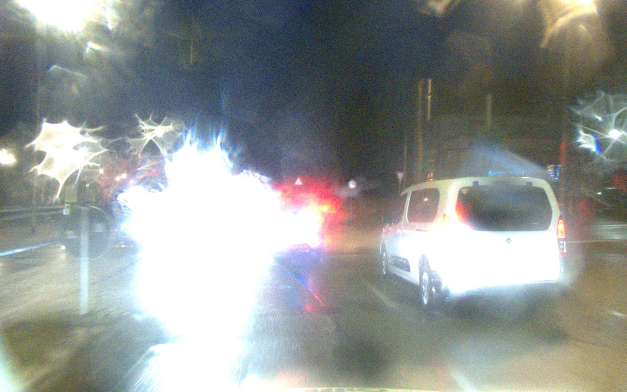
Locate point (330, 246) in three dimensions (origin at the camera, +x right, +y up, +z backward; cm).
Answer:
(28, -123, -1260)

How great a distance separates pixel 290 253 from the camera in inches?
488

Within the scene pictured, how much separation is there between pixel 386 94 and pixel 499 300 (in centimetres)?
3198

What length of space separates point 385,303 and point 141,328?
3.99 metres

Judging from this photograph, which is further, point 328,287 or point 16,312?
point 328,287

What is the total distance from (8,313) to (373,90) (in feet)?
104

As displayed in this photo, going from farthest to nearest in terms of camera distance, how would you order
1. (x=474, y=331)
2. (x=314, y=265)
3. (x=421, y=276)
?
(x=314, y=265) → (x=421, y=276) → (x=474, y=331)

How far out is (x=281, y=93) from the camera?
40.0 metres

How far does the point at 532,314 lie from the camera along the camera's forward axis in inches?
245

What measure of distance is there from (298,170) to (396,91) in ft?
48.3

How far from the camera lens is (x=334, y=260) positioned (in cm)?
1247

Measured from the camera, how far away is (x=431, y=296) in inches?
257

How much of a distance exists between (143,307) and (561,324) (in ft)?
19.3

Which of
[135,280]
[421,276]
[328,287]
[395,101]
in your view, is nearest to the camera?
[421,276]

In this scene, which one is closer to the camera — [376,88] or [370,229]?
[370,229]

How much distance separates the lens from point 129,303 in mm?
8553

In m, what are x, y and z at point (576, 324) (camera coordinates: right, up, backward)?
(2.75, -1.33, -5.62)

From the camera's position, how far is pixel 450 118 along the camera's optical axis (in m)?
41.9

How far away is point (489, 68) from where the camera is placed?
6.25m

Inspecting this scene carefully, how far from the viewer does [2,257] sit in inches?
583

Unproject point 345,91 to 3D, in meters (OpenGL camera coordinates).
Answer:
(1.87, 6.54, -35.81)

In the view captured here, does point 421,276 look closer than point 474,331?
No

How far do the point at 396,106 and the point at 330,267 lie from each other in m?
26.1
